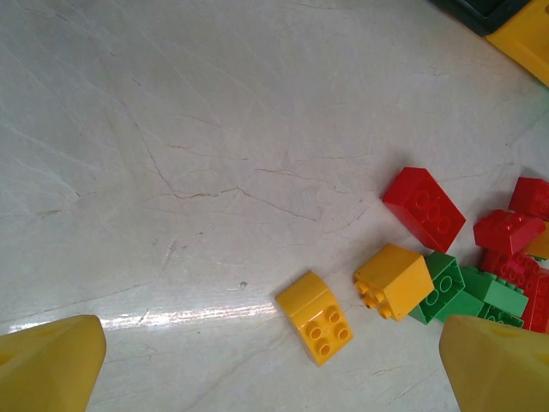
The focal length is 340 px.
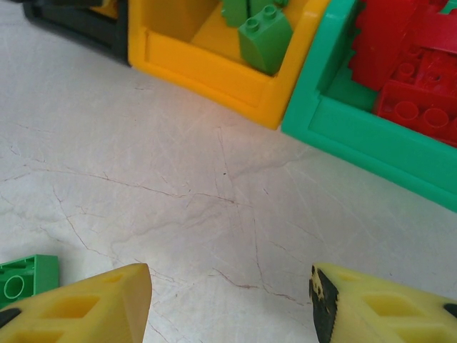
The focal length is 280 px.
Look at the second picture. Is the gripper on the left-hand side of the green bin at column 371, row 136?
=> yes
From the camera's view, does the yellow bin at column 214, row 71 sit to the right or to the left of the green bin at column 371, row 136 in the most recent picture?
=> left
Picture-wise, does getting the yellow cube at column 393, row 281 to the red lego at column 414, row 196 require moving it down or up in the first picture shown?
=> up
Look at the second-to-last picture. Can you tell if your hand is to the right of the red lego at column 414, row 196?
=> no
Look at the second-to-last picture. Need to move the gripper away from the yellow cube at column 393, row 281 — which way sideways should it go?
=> left
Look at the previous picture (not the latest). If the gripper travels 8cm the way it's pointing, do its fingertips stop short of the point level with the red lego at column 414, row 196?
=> yes
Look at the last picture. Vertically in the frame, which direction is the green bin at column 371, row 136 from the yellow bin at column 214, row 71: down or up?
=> down
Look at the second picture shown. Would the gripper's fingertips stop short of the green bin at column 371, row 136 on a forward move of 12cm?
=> no
